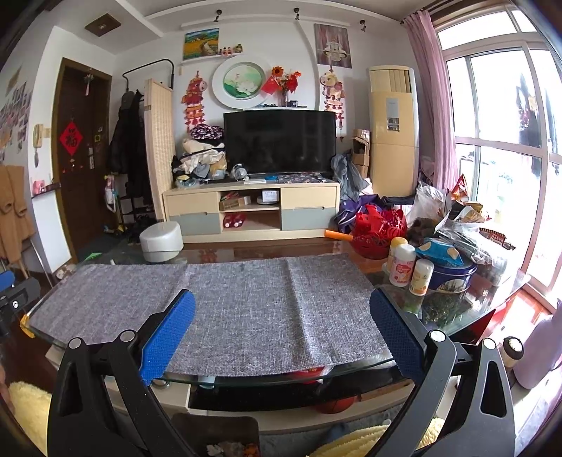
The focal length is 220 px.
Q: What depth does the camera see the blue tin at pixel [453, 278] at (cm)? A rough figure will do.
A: Around 41 cm.
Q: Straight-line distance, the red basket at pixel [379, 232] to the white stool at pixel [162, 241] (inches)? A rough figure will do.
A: Looks like 52 in.
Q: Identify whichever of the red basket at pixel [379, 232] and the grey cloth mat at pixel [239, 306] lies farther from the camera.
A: The farther one is the red basket.
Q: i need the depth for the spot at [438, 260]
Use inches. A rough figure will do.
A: Somewhere near 16 in.
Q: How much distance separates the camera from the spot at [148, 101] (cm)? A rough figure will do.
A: About 125 cm from the camera.
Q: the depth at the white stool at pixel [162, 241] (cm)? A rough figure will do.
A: The white stool at pixel [162, 241] sits about 131 cm away.
